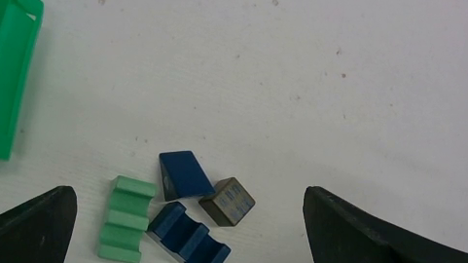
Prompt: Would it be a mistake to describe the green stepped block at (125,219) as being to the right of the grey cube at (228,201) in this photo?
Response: yes

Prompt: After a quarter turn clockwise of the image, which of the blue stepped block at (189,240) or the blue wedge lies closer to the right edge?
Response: the blue wedge

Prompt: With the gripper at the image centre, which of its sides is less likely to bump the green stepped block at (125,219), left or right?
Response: right

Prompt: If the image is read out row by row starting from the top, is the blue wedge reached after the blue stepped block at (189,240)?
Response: no

